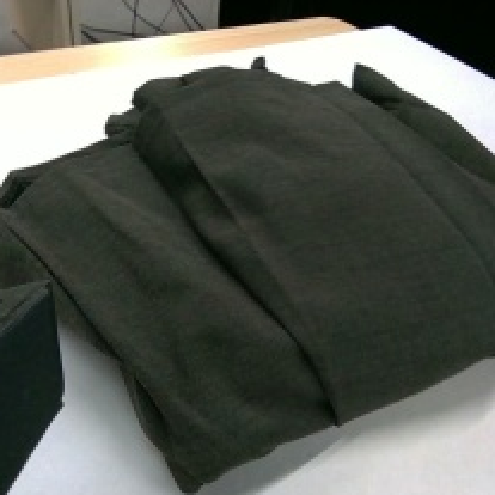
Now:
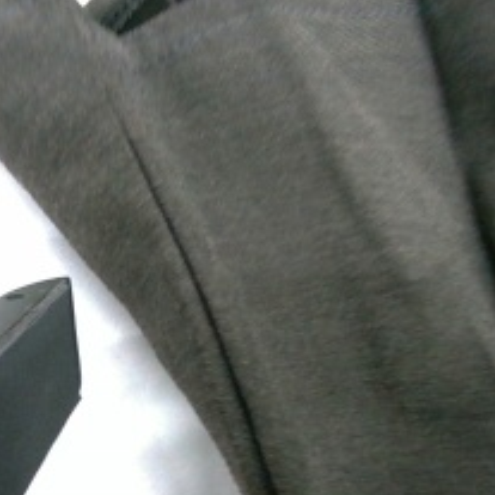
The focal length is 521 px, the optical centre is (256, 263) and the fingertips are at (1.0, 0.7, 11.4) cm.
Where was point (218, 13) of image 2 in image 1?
[46, 183]
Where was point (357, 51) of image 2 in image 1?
[111, 177]
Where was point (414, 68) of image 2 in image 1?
[143, 175]
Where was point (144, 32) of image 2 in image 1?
[16, 202]
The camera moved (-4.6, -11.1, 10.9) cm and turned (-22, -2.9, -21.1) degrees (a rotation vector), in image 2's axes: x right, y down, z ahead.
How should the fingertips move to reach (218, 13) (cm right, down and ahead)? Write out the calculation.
Same point in image 1: (46, 183)
Lens distortion: small
With the camera's turn undone = (46, 183) rotated by (22, 2.9, 21.1) degrees = (131, -121)
Disparity in y = -121 - 13 = -134 px
Pixels from centre = -121 - 263 = -384 px
Depth = (focal length * move down - pixels from centre * move ahead) / disparity = (521 * (-11.1) - (-384) * 10.9) / (-134) = (-5783.1 - (-4185.6)) / (-134) = -1597.5 / (-134) = 11.9 cm
Right of the camera = (x - centre x) * depth / focal length = (218 - 256) * 11.9 / 521 = -0.9 cm
Down from the camera = (y - centre y) * depth / focal length = (13 - 263) * 11.9 / 521 = -5.7 cm
Offset = (right, down, depth) - fingertips = (-0.9, -5.7, 11.9) - (1.0, 0.7, 11.4) = (-1.9, -6.4, 0.5) cm
Would closing now pinch that exact spot? no
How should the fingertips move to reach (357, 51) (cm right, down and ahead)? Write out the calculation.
Same point in image 1: (111, 177)
Lens distortion: small
With the camera's turn undone = (111, 177) rotated by (22, 2.9, 21.1) degrees = (204, -101)
Disparity in x = 204 - 357 = -153 px
Pixels from centre = 204 - 256 = -52 px
Depth = (focal length * move right - pixels from centre * move ahead) / disparity = (521 * (-4.6) - (-52) * 10.9) / (-153) = (-2396.6 - (-566.8)) / (-153) = -1829.8 / (-153) = 12.0 cm
Right of the camera = (x - centre x) * depth / focal length = (357 - 256) * 12.0 / 521 = 2.3 cm
Down from the camera = (y - centre y) * depth / focal length = (51 - 263) * 12.0 / 521 = -4.9 cm
Offset = (right, down, depth) - fingertips = (2.3, -4.9, 12.0) - (1.0, 0.7, 11.4) = (1.3, -5.6, 0.6) cm
Would closing now pinch that exact spot? no
